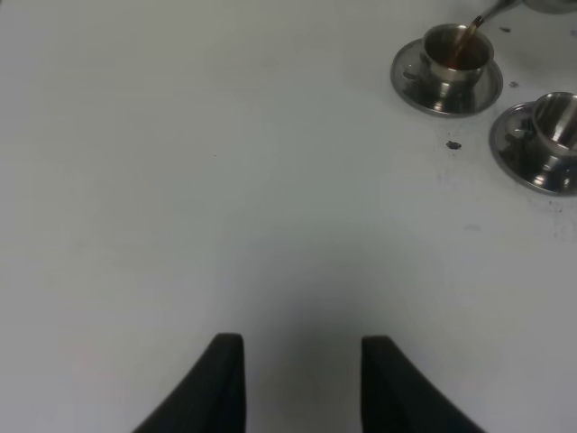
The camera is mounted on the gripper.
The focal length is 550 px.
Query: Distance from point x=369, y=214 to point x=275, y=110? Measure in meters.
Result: About 0.129 meters.
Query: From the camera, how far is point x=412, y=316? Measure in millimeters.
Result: About 386 millimeters.
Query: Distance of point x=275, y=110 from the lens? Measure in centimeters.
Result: About 47.9 centimeters.
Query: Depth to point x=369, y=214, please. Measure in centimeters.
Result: About 42.9 centimeters.
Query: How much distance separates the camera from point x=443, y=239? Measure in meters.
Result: About 0.420 meters.
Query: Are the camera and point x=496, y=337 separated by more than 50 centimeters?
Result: No.
